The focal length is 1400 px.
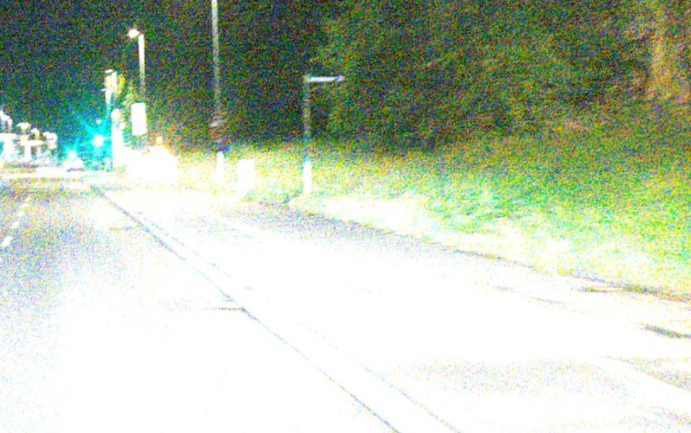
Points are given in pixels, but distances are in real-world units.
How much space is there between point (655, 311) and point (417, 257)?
656cm

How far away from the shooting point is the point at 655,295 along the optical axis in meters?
13.1

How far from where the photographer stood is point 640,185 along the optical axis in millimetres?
18496

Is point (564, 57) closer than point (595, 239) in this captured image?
No

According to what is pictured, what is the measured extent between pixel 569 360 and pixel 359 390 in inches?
61.0

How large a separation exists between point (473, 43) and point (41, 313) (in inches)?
1053

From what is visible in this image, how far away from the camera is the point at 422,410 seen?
26.8ft

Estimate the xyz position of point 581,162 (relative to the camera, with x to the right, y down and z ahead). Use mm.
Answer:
(3404, -764, 20844)

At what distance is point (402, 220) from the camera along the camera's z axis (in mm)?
22131

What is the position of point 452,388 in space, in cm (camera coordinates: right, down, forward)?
(65, 100, 879)

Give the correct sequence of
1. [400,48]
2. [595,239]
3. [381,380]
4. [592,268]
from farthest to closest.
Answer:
[400,48]
[595,239]
[592,268]
[381,380]

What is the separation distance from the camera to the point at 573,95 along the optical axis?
139ft

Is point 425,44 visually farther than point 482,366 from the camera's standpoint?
Yes

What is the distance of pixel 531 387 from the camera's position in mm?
8799

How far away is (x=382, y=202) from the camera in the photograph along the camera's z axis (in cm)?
2427

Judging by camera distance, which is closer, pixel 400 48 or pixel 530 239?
pixel 530 239

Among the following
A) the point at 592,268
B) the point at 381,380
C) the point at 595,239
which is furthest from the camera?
the point at 595,239

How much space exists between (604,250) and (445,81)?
87.4ft

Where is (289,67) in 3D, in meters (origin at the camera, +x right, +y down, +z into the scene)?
(-2.88, -7.25, 71.74)

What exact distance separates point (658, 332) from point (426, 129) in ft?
97.3

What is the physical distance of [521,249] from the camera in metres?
16.5

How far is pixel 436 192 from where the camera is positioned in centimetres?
2529

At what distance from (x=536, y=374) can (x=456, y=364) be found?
658mm
